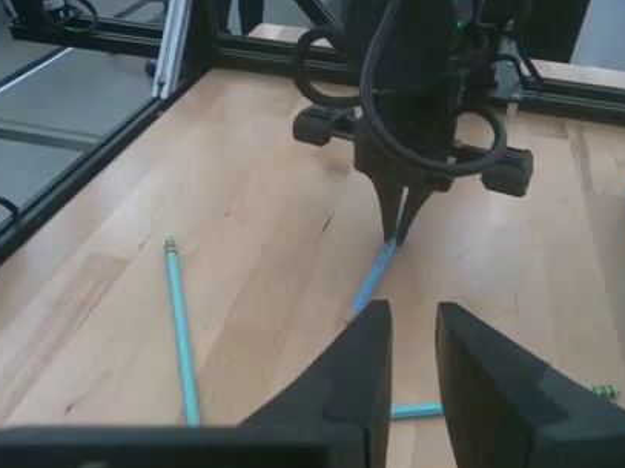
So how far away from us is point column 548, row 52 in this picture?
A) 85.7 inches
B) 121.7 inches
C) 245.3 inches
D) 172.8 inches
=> A)
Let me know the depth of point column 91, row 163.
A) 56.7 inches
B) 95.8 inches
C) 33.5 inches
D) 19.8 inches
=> D)
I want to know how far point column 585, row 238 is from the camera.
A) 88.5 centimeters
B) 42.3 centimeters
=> B)
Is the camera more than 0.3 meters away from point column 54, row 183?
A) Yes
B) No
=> A)
